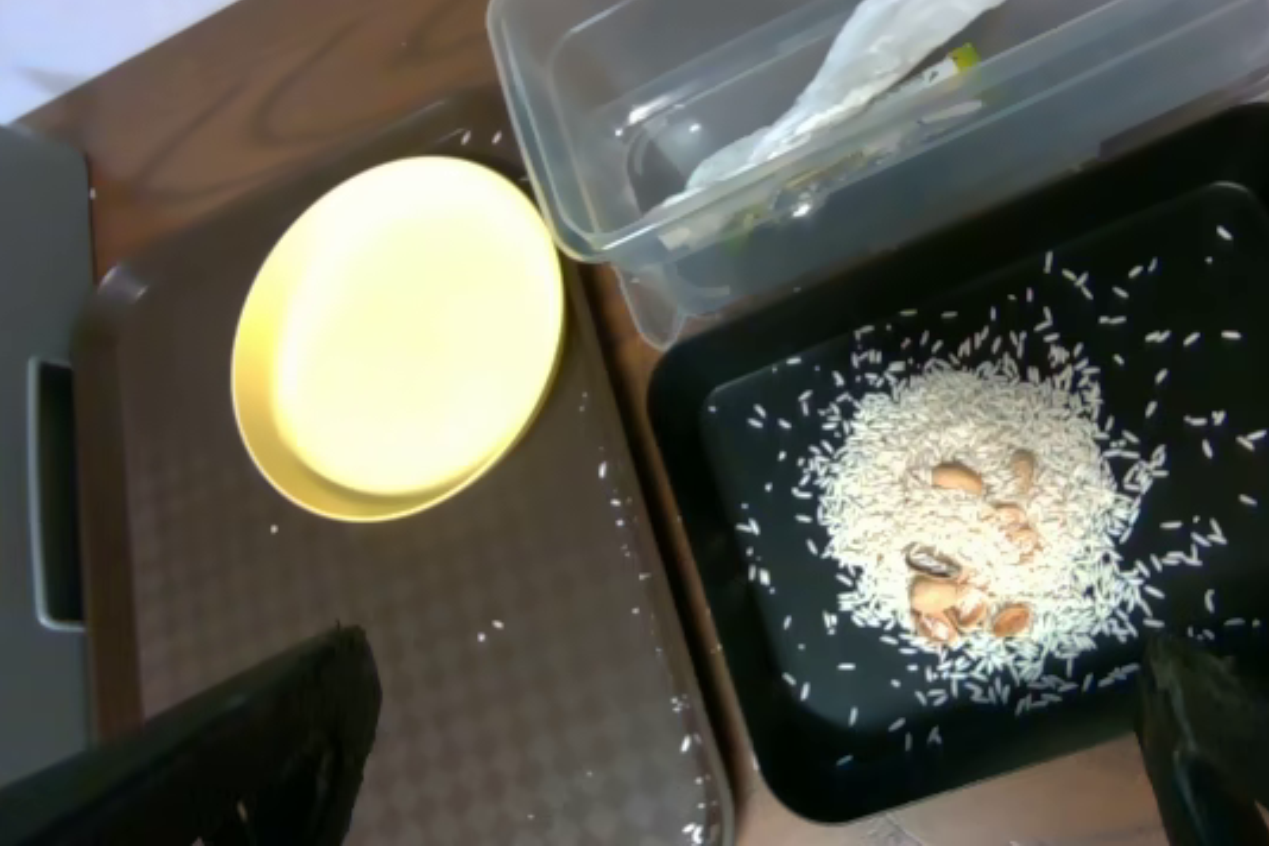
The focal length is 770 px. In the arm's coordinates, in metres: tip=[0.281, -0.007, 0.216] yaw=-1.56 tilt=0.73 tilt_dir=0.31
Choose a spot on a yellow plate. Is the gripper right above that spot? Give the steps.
Yellow plate: at (402, 314)
Where the gripper would land: (890, 646)
Offset right in the image ≈ -0.237 m
Offset up in the image ≈ 0.158 m
Image right, in the arm's axes = (cos(yaw), sin(yaw)) = (cos(-1.56), sin(-1.56)) = (0.011, -1.000)
Image up, in the arm's axes = (-sin(yaw), cos(yaw)) = (1.000, 0.011)
Move = offset right · image right + offset up · image up = -0.237 · (0.011, -1.000) + 0.158 · (1.000, 0.011) = (0.155, 0.239) m
Goal = tip + move = (0.281, -0.007) + (0.155, 0.239) = (0.436, 0.232) m
Length of the move = √(0.155² + 0.239²) = 0.285 m
Lined up (within 0.02 m)? 0.285 ≥ 0.02, so no
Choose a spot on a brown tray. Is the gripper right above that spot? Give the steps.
Brown tray: at (545, 747)
Where the gripper would land: (890, 646)
Offset right in the image ≈ -0.145 m
Offset up in the image ≈ -0.043 m
Image right, in the arm's axes = (cos(yaw), sin(yaw)) = (cos(-1.56), sin(-1.56)) = (0.011, -1.000)
Image up, in the arm's axes = (-sin(yaw), cos(yaw)) = (1.000, 0.011)
Move = offset right · image right + offset up · image up = -0.145 · (0.011, -1.000) + (-0.043) · (1.000, 0.011) = (-0.045, 0.145) m
Goal = tip + move = (0.281, -0.007) + (-0.045, 0.145) = (0.236, 0.138) m
Length of the move = √((-0.045)² + 0.145²) = 0.152 m
Lined up (within 0.02 m)? 0.152 ≥ 0.02, so no
